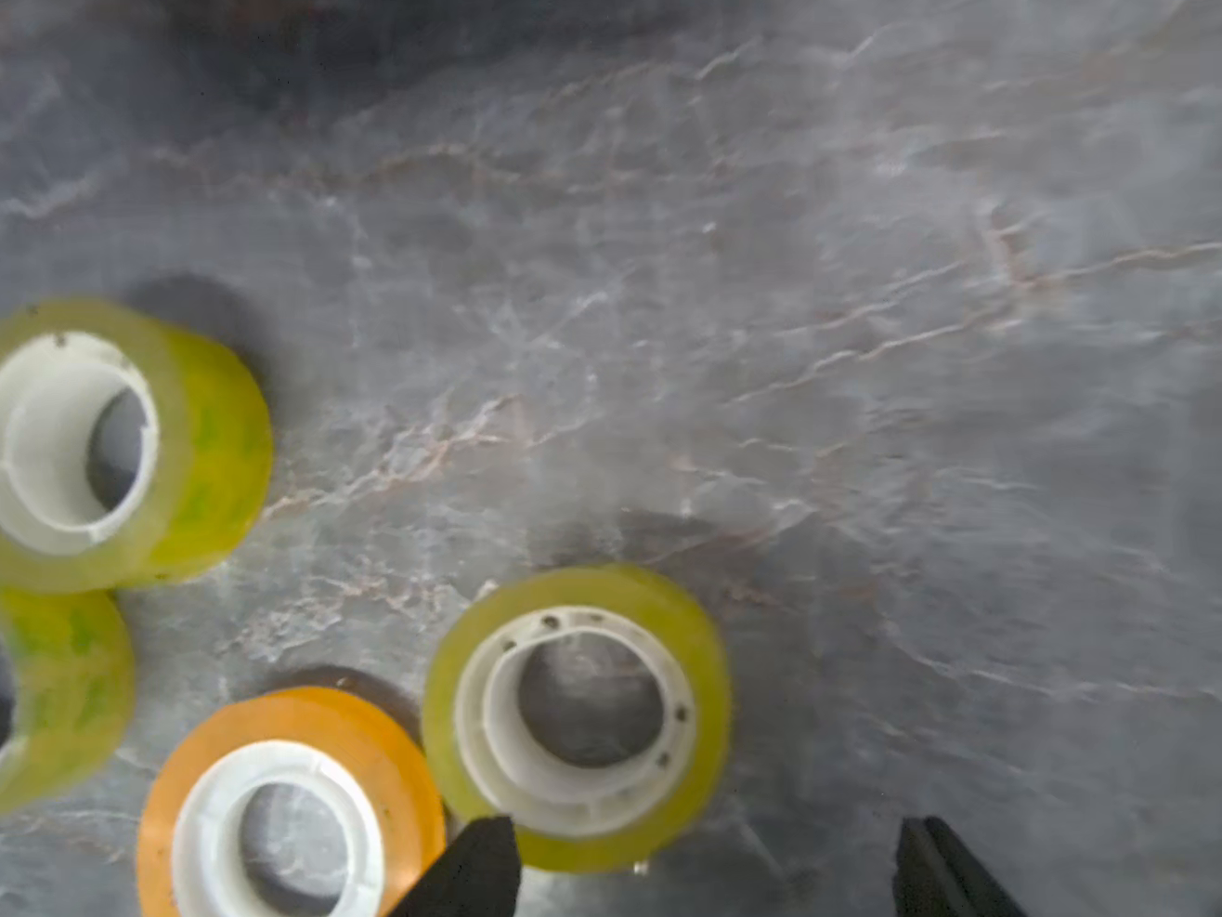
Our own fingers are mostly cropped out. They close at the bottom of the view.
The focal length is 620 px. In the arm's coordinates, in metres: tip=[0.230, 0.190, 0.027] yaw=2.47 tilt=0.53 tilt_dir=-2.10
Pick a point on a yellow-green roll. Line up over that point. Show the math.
Yellow-green roll: at (72, 354)
Going straight down, the gripper lands at: (709, 813)
Offset right in the image ≈ -0.112 m
Offset up in the image ≈ 0.075 m
Image right, in the arm's axes = (cos(yaw), sin(yaw)) = (cos(2.47), sin(2.47)) = (-0.783, 0.622)
Image up, in the arm's axes = (-sin(yaw), cos(yaw)) = (-0.622, -0.783)
Move = offset right · image right + offset up · image up = -0.112 · (-0.783, 0.622) + 0.075 · (-0.622, -0.783) = (0.041, -0.128) m
New position = tip + move = (0.230, 0.190) + (0.041, -0.128) = (0.271, 0.062) m
Length of the move = √(0.041² + (-0.128)²) = 0.134 m
Lined up before moving (within 0.02 m)? 0.134 ≥ 0.02, so no
